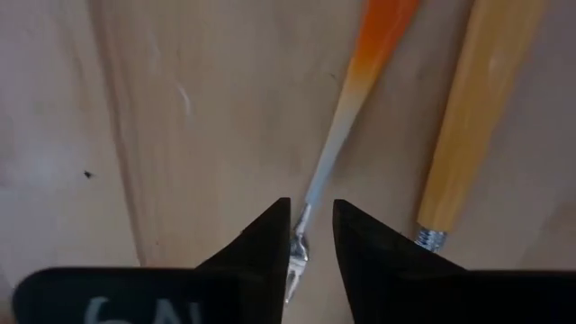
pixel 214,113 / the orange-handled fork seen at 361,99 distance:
5.9 cm
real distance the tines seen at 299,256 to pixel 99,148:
10.8 cm
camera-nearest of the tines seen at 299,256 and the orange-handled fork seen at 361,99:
The orange-handled fork
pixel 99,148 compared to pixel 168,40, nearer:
Pixel 168,40
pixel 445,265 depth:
6.1 cm
